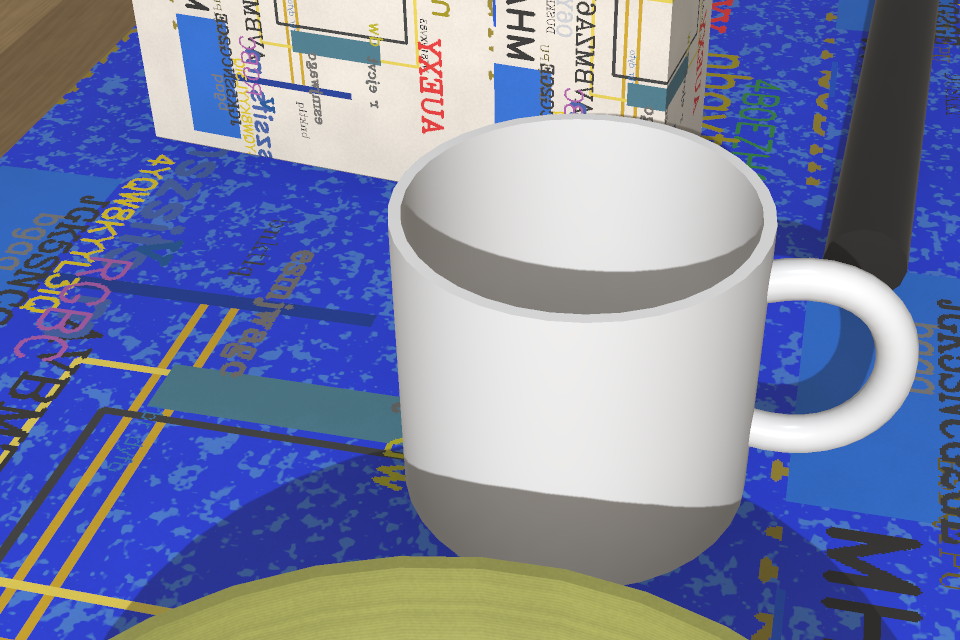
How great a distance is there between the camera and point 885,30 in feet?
1.744

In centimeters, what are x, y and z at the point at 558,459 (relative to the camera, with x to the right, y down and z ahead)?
(1.8, 3.1, 31.7)

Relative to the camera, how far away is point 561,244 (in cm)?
38.7

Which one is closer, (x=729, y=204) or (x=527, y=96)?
(x=729, y=204)

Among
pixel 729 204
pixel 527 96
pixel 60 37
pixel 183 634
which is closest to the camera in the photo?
pixel 183 634

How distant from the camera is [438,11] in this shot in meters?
0.450

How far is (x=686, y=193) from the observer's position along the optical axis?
1.192 ft

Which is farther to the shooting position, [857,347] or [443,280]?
[857,347]

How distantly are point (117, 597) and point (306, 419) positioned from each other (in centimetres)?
7.6

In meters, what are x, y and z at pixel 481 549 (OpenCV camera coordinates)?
(0.000, 0.056, 0.344)

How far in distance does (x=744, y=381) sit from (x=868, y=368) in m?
0.094

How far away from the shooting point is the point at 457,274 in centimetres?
37.7

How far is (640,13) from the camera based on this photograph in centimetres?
42.5

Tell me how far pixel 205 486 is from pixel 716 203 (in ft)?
0.500

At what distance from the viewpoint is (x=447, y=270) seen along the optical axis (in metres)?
0.373

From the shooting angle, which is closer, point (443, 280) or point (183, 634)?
point (183, 634)

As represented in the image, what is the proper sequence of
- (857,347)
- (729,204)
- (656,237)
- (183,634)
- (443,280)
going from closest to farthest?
(183,634)
(443,280)
(729,204)
(656,237)
(857,347)

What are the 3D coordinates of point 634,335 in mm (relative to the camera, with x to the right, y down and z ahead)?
(33, 3, 297)

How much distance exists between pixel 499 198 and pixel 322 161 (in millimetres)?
145

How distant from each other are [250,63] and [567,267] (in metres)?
0.161

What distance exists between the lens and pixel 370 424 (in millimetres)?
392

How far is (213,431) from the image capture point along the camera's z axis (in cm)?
39.1

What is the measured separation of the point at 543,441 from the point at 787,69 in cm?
29.6
